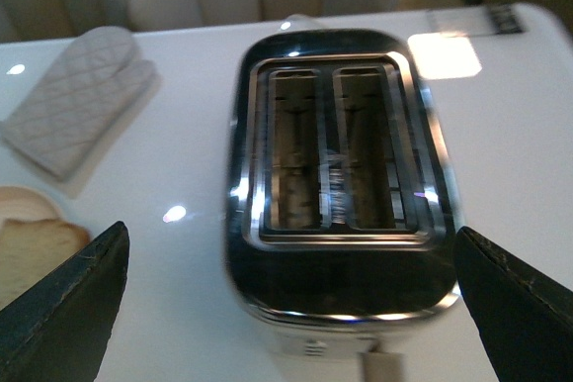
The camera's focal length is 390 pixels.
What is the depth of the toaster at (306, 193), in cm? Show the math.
Real size ≈ 14.9 cm
Endpoints: (226, 193), (454, 193)
Size in pixels = 454 − 226 = 228 px
Depth = focal length × real size ÷ size in pixels = 390 × 14.9 ÷ 228 = 25.5 cm
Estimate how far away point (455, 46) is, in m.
0.59
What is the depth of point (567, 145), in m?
0.48
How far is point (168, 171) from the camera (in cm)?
50.7
